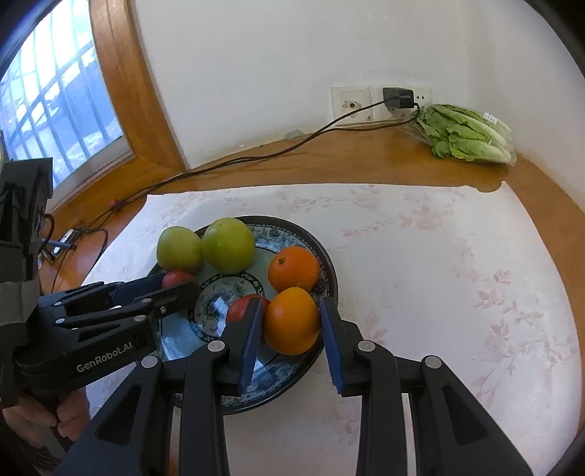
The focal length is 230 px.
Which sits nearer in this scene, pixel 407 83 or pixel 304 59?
pixel 304 59

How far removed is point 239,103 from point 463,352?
488mm

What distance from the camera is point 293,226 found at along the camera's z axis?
7.68 inches

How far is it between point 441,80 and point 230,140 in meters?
0.540

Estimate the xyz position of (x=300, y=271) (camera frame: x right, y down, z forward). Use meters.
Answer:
(0.005, 0.016, 0.145)

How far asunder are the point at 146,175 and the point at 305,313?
47.0cm

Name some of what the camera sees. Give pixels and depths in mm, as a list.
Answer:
- round orange fruit (291, 320): 110 mm

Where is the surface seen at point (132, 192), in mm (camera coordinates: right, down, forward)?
(-366, -122, 406)

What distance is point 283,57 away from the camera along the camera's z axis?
0.319m

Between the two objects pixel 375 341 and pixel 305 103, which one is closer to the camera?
pixel 375 341

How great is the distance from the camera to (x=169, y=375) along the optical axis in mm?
61

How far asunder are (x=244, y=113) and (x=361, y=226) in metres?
0.341

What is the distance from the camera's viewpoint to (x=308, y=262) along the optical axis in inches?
5.84

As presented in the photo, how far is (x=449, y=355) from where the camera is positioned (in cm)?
10.9

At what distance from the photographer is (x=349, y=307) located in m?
0.154

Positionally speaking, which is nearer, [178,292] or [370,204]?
[178,292]

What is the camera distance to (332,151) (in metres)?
0.354

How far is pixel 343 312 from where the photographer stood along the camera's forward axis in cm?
15.2
